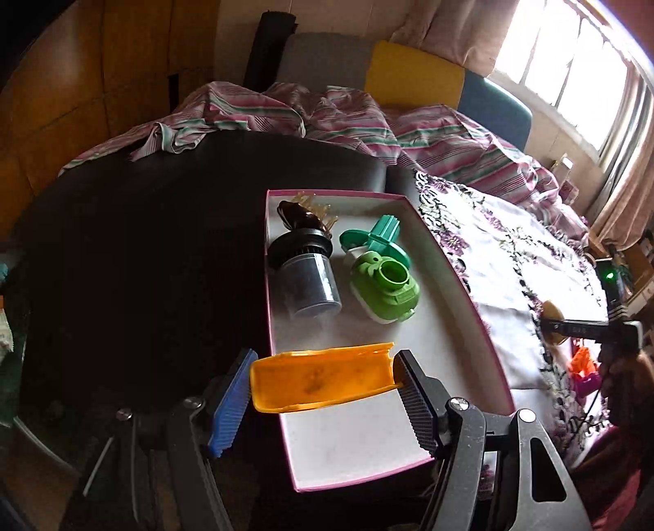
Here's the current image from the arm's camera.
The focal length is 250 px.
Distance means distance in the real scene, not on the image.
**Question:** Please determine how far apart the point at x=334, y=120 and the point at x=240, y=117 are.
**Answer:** Around 10.6in, point to point.

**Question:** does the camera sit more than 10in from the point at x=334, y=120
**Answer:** yes

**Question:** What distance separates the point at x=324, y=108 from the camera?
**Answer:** 24.1in.

